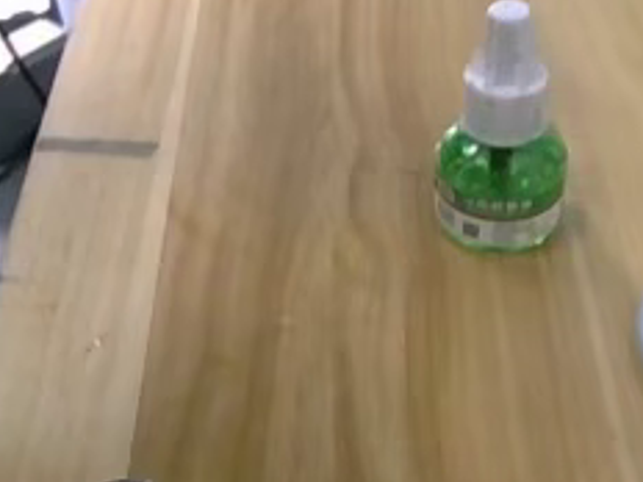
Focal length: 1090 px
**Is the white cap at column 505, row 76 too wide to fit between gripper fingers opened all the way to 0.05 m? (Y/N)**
N.

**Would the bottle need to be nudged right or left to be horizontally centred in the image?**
Left.

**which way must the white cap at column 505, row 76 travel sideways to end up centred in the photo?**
Left.

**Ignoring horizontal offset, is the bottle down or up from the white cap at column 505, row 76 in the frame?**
Down.

